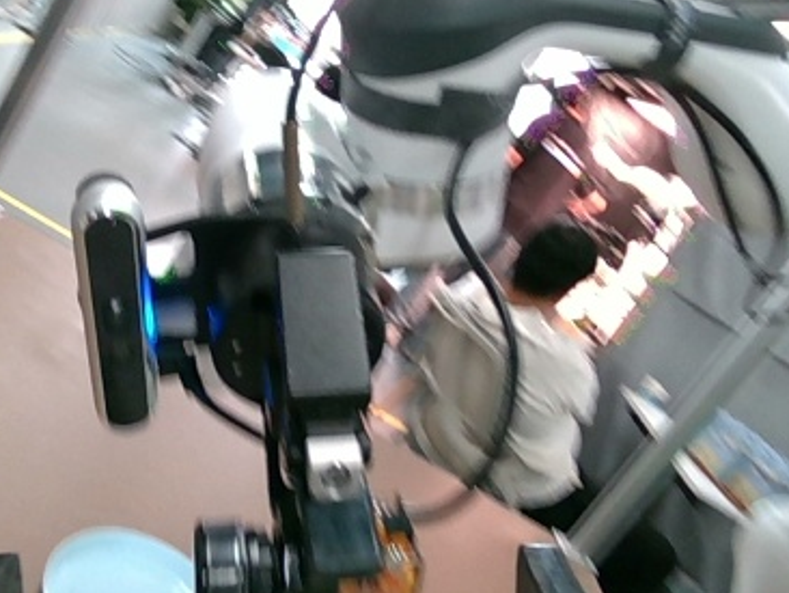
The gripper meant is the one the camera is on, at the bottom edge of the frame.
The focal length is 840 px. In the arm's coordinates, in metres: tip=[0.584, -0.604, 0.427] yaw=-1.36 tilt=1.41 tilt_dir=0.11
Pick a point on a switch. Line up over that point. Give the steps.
Switch: at (305, 572)
Spot straight below the gripper: below the picture
Gap right in the picture ≈ 0.056 m
Gap up in the picture ≈ 0.137 m
Picture right, in the arm's axes = (cos(yaw), sin(yaw)) = (cos(-1.36), sin(-1.36)) = (0.209, -0.978)
Picture up, in the arm's axes = (-sin(yaw), cos(yaw)) = (0.978, 0.209)
Move = gap right * picture right + gap up * picture up = 0.056 * (0.209, -0.978) + 0.137 * (0.978, 0.209) = (0.146, -0.026) m
Target = tip + move = (0.584, -0.604) + (0.146, -0.026) = (0.730, -0.630) m
Length of the move = sqrt(0.146^2 + (-0.026)^2) = 0.148 m
Lined up already (within 0.02 m)? 0.148 >= 0.02, so no
